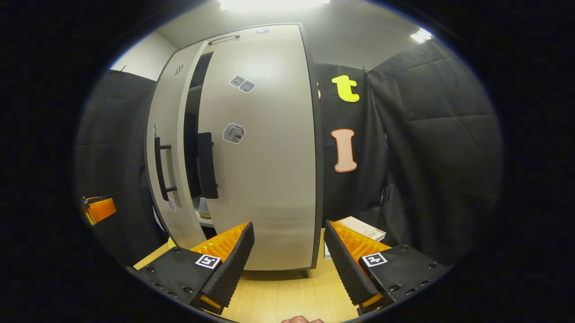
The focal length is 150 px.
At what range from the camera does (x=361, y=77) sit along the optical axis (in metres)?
0.87

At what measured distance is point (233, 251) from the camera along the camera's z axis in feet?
0.27

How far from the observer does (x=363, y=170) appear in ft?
3.02

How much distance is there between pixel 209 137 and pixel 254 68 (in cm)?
19.4

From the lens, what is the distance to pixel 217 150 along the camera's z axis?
0.798 ft

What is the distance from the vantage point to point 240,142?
0.831 feet

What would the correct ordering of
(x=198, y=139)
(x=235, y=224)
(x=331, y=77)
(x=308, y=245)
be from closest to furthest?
(x=198, y=139) → (x=235, y=224) → (x=308, y=245) → (x=331, y=77)

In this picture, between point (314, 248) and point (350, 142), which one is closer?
point (314, 248)

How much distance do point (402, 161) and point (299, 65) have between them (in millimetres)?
844

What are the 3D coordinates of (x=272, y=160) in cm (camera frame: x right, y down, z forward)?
(-3.0, -0.8, 27.3)

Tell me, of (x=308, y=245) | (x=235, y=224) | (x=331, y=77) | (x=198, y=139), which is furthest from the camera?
(x=331, y=77)

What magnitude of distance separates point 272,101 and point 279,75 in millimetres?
77

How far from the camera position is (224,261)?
6.7cm

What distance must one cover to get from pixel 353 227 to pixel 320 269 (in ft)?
1.00

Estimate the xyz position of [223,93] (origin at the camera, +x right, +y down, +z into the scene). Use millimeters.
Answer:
(-126, -157, 229)

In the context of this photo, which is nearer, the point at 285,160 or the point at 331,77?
the point at 285,160

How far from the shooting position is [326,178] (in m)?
0.88

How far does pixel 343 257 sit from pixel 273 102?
0.29 m

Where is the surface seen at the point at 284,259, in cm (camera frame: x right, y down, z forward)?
(-1.1, 29.6, 31.4)

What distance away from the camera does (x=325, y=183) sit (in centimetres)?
88.5

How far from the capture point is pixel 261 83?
0.25 meters

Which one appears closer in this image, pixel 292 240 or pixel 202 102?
pixel 202 102

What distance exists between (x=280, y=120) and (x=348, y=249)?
25.7cm
